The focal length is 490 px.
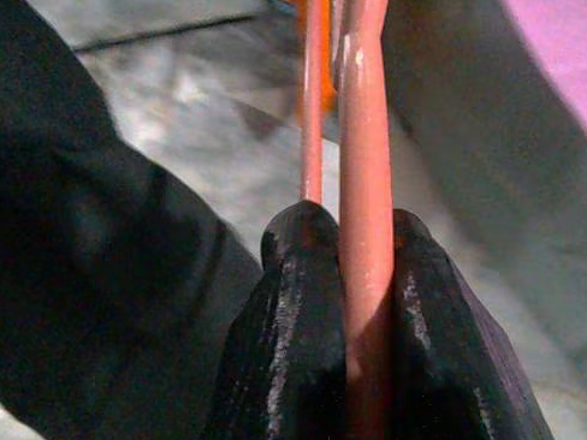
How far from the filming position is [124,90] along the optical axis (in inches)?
39.40

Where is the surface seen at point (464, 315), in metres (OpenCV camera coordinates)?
(0.021, 0.012, 0.061)

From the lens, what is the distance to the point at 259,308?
63 millimetres

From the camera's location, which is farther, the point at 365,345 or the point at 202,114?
the point at 202,114

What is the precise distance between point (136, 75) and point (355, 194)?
3.468ft

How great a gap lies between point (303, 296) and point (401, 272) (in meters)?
0.015

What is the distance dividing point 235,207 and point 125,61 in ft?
1.441

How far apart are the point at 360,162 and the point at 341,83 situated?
16 mm

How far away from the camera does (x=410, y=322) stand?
0.061 metres

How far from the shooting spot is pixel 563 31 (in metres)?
0.606

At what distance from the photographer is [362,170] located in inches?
2.91

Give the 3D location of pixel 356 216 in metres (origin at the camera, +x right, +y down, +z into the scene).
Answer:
(0.009, 0.000, 0.072)

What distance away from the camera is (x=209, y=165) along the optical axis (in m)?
0.919

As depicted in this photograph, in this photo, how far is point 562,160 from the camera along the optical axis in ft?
1.919

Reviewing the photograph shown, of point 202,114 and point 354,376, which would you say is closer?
point 354,376

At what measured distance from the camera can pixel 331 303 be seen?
0.210ft

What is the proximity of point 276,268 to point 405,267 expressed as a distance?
0.019 meters

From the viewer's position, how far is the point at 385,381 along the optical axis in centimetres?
6.4

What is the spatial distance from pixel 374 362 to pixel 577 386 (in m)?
0.850

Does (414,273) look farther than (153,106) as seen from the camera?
No

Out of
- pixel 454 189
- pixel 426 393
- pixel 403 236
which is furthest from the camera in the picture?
pixel 454 189

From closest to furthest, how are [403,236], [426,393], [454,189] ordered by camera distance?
[426,393] → [403,236] → [454,189]

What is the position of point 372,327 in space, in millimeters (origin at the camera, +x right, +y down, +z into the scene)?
(11, 15, 67)
